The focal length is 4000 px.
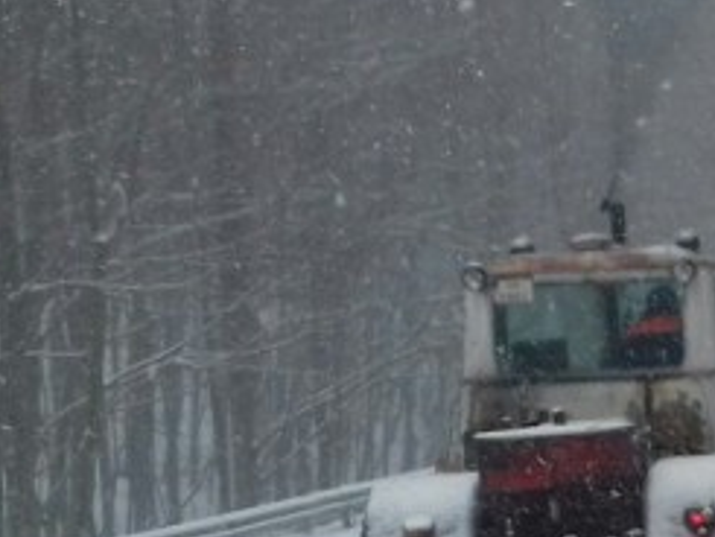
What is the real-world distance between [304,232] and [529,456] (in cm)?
3443

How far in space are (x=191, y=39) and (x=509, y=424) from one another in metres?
29.4

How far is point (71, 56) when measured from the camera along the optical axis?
1770 inches

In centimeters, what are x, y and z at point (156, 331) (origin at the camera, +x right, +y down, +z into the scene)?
(-293, 91, 5834)

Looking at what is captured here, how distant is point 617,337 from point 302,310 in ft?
117

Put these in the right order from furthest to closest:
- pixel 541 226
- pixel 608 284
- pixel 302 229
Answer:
pixel 541 226 → pixel 302 229 → pixel 608 284

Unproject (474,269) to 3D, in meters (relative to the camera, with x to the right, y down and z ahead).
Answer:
(0.63, 0.01, 21.70)

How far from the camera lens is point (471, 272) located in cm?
2177

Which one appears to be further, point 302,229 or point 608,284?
point 302,229

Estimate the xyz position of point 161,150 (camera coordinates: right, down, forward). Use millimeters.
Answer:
(-2440, -1474, 50172)

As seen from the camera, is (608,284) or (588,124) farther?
(588,124)

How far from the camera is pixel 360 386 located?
2392 inches

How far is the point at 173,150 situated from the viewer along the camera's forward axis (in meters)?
50.3

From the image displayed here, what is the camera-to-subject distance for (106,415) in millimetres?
49187

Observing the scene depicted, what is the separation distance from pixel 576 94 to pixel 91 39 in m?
31.5

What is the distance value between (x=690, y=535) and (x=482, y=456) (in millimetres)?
1363

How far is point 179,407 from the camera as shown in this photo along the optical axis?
66.8 meters

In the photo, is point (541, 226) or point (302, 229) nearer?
point (302, 229)

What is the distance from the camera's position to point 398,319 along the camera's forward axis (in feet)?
217

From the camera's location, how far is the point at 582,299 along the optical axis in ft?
72.1

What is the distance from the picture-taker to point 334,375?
199 feet

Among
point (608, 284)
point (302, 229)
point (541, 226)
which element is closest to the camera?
point (608, 284)

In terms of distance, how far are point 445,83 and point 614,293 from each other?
138ft
